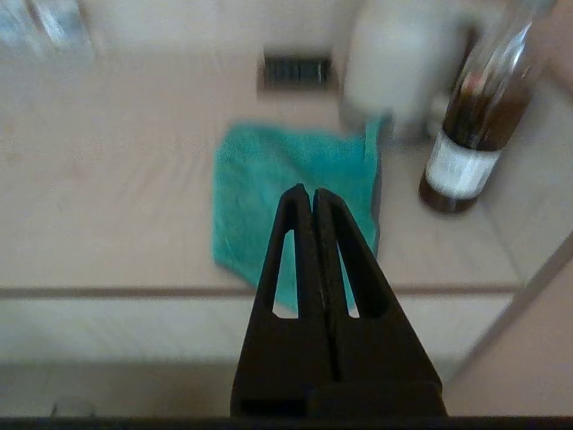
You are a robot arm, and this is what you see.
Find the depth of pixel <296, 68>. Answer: The depth is 672 millimeters.
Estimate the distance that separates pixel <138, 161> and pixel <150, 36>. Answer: Just about 356 millimeters.
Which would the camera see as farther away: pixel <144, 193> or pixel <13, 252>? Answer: The farther one is pixel <144, 193>.
